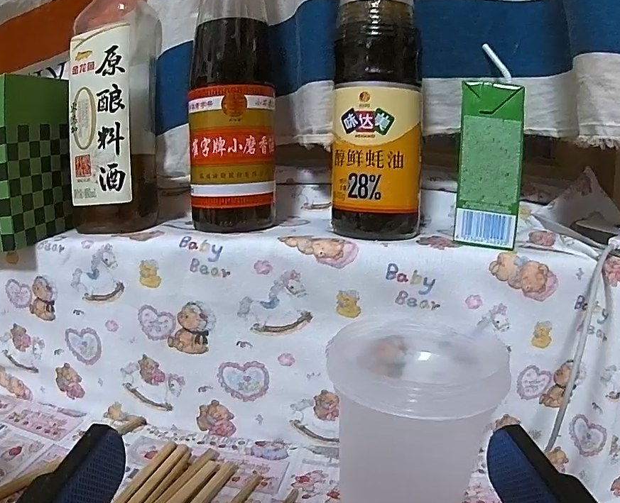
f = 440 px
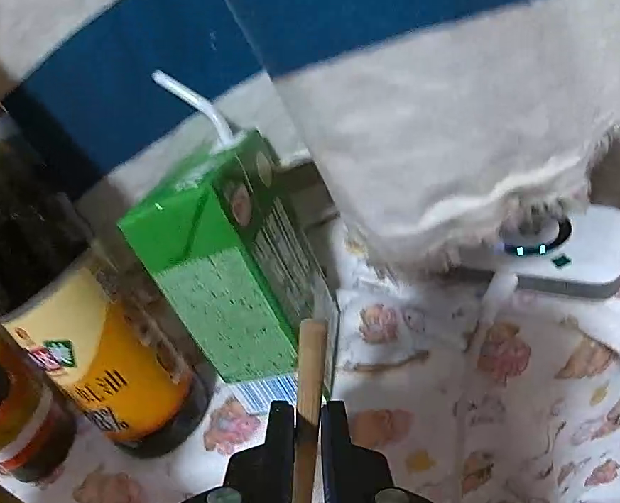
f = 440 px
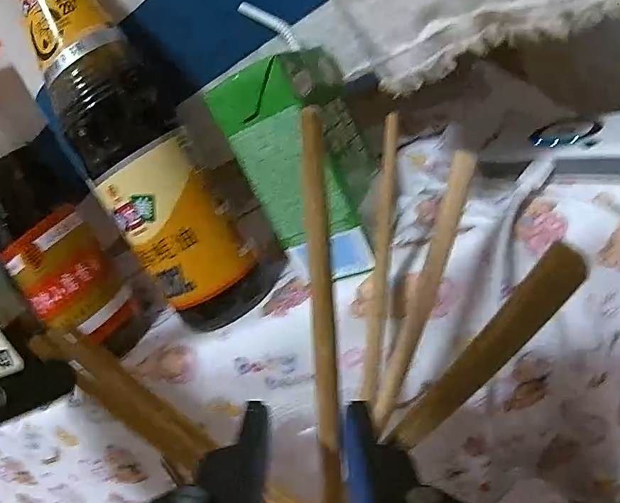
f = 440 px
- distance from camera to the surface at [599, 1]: 123 mm.
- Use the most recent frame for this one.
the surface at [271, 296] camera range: 232 mm.
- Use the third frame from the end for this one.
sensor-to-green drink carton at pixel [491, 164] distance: 254 mm.
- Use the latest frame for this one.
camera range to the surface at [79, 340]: 207 mm.
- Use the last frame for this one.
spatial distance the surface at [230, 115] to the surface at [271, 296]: 98 mm.
